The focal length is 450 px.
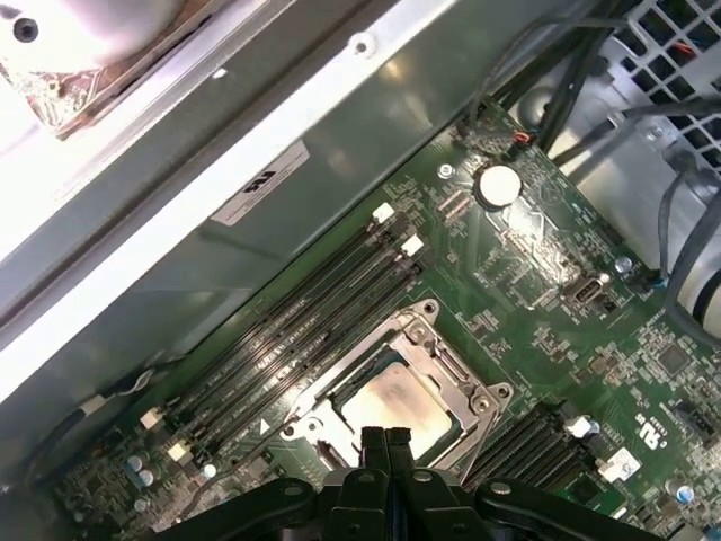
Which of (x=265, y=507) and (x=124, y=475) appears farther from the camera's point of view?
(x=124, y=475)

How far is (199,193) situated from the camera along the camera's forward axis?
79mm

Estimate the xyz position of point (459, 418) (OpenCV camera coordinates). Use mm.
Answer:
(49, 69, 216)

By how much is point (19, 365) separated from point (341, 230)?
16.0cm

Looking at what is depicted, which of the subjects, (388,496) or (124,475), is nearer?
(388,496)

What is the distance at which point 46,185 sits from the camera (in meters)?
0.255

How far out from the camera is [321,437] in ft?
0.724

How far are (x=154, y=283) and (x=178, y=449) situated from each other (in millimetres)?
121

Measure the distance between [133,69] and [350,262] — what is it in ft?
0.555

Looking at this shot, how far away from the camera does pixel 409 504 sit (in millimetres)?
103

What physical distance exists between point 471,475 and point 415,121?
0.553 ft

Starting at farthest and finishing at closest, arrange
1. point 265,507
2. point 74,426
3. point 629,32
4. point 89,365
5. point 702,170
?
point 702,170 > point 629,32 > point 74,426 > point 89,365 > point 265,507

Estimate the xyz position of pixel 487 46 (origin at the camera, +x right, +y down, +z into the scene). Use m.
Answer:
(0.047, -0.083, 0.162)

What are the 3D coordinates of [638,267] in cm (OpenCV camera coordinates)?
(14.1, -0.4, 22.3)

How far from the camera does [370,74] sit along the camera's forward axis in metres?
0.080

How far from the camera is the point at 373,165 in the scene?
190mm

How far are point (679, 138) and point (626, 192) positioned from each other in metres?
0.037

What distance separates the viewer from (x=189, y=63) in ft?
0.841

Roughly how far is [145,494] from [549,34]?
1.022ft

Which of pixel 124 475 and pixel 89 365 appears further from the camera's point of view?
pixel 124 475

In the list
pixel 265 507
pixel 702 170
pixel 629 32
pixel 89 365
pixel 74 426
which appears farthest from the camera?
pixel 702 170

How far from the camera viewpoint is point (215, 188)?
0.260 feet

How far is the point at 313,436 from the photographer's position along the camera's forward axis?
0.219m
